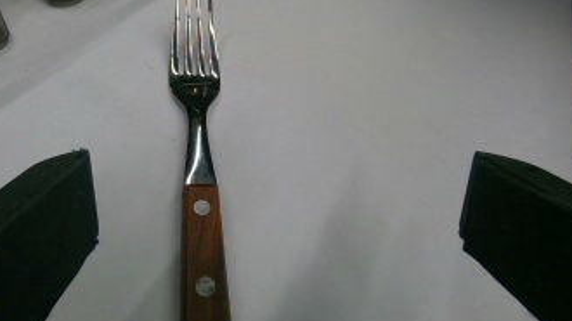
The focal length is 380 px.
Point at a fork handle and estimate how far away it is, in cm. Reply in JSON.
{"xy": [205, 290], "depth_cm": 11.5}
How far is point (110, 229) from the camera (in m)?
0.13
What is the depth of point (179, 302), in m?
0.12
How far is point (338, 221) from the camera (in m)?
0.15
